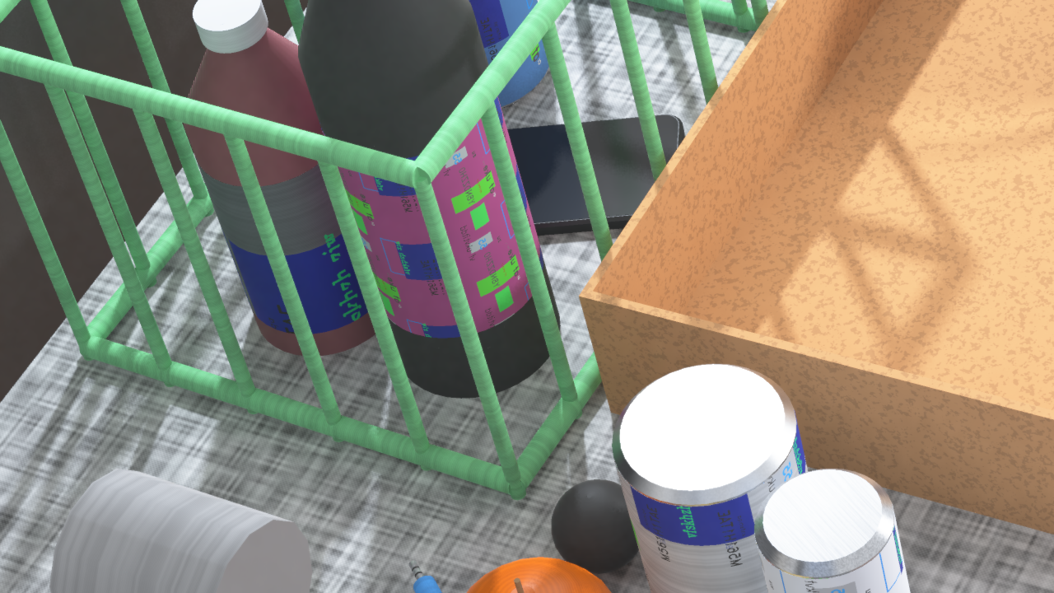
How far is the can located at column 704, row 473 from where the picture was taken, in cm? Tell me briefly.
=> 143 centimeters or so.
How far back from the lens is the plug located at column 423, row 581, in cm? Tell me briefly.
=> About 155 centimeters from the camera.
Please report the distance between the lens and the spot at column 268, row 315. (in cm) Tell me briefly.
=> Somewhere near 166 centimeters.
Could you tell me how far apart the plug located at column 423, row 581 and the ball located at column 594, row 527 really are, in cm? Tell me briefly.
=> Looks like 8 centimeters.
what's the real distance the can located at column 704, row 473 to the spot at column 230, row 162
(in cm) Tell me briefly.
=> I'd say 28 centimeters.
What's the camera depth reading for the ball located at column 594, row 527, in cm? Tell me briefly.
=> 152 centimeters from the camera.
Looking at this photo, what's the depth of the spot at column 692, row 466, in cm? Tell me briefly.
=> I'd estimate 143 centimeters.
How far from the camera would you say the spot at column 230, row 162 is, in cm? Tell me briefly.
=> Roughly 159 centimeters from the viewpoint.
